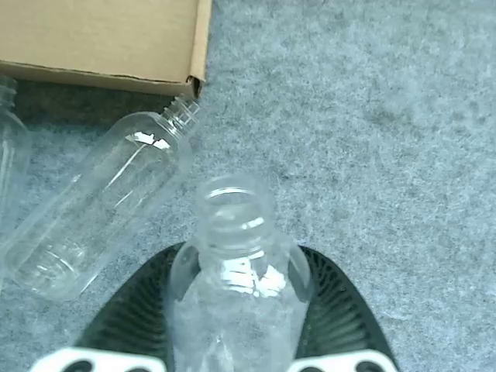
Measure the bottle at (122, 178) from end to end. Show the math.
True size ≈ 13.2 cm
Edges: (26, 287), (191, 100)
Size in the image = sqrt((191 - 26)^2 + (287 - 100)^2) = 249 px
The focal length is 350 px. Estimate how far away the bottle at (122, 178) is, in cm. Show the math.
Distance = focal length * true size / size in the image = 350 * 13.2 / 249 = 18.6 cm
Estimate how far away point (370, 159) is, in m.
0.206
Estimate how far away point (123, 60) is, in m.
0.185
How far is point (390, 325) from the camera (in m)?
0.213
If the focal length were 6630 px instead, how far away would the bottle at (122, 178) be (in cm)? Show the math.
Distance = focal length * true size / size in the image = 6630 * 13.2 / 249 = 351.5 cm
